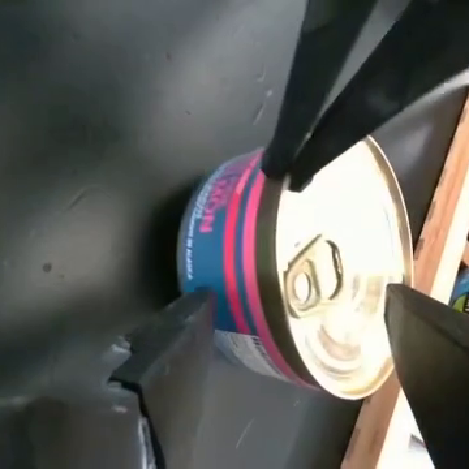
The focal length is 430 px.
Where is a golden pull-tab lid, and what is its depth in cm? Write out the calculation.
Location: (318, 291)
Opposite edges: (304, 247), (324, 312)
Apparent size = √((324 - 304)² + (312 - 247)²) = 68 px
True size ≈ 2.1 cm
Depth = focal length · true size / apparent size = 430 · 2.1 / 68 = 13.3 cm
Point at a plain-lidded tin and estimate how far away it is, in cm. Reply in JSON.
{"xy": [298, 254], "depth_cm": 12.2}
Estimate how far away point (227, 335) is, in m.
0.129
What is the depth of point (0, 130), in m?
0.124
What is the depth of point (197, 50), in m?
0.167
